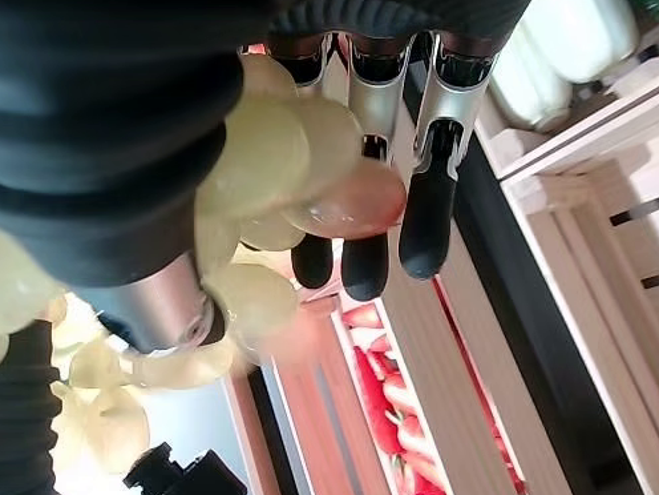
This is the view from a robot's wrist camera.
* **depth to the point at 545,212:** 407 millimeters
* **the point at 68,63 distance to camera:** 44 millimeters
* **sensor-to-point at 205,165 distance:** 64 millimeters
